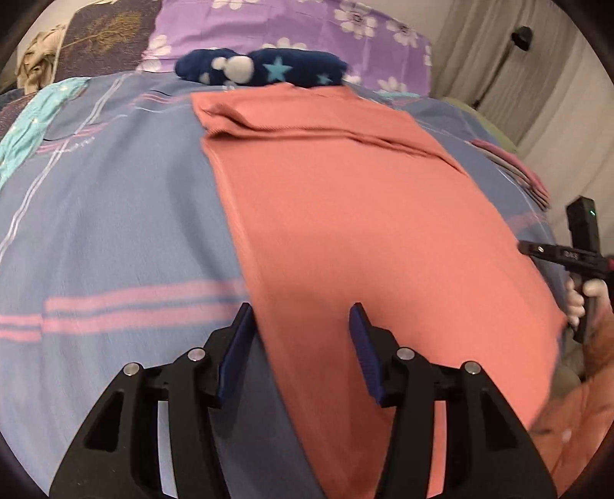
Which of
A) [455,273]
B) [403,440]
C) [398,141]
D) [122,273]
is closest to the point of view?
[403,440]

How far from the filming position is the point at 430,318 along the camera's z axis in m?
0.128

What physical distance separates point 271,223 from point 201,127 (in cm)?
16.6

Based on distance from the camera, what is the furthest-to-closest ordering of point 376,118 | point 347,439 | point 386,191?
point 376,118 → point 386,191 → point 347,439

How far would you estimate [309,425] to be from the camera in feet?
0.275

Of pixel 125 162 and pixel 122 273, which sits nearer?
pixel 122 273

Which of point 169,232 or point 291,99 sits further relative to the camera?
point 291,99

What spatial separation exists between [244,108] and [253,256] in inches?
8.93

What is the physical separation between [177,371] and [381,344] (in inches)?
2.94

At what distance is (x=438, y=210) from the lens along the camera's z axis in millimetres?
209

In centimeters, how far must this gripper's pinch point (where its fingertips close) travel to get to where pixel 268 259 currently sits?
3.5

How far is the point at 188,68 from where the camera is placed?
34.2 cm

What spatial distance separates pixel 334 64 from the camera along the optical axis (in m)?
0.346

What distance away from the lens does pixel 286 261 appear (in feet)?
0.436

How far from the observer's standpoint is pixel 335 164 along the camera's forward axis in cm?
21.0

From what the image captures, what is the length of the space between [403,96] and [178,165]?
942mm

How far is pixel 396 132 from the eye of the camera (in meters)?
0.331

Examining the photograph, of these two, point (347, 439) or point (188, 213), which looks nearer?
point (347, 439)

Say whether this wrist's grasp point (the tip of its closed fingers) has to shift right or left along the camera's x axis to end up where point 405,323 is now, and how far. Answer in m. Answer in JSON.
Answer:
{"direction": "right", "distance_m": 0.059}

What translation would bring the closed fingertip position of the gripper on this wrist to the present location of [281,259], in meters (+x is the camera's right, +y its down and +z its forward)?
(-0.013, -0.029, 0.003)

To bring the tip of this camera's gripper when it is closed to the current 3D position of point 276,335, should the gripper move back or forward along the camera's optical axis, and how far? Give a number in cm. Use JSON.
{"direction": "back", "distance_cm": 2.4}

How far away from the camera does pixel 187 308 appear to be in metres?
0.107

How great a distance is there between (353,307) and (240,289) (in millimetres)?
59

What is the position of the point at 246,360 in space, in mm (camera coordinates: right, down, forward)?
(-27, 51, 99)

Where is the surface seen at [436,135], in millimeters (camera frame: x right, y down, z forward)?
(285, -246, 407)

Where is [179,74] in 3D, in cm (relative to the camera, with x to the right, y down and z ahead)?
(-27.4, -38.2, 35.4)

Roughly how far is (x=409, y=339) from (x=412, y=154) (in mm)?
276
